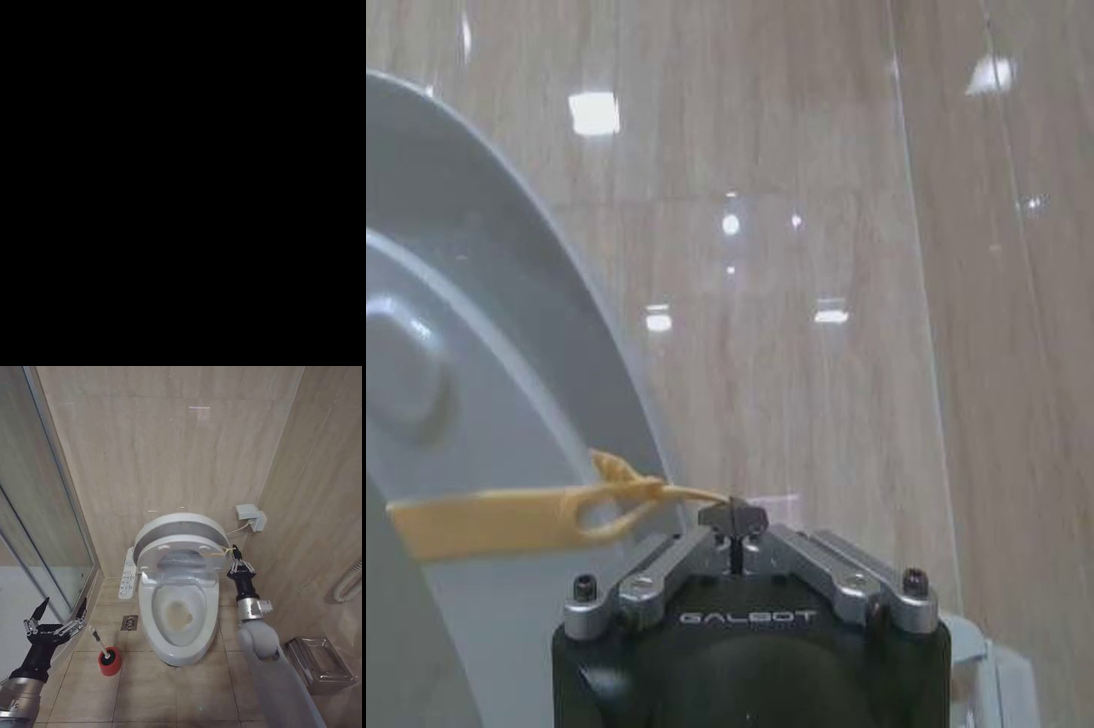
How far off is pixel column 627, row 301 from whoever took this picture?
around 0.761 m
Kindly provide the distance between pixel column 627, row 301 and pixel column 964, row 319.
around 0.475 m
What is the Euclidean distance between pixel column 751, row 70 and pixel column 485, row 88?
around 0.471 m
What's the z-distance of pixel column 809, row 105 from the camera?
around 0.836 m
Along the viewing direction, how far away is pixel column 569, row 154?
around 0.823 m
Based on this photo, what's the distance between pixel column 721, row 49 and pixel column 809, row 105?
around 0.175 m
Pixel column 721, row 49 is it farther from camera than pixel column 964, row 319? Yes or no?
yes
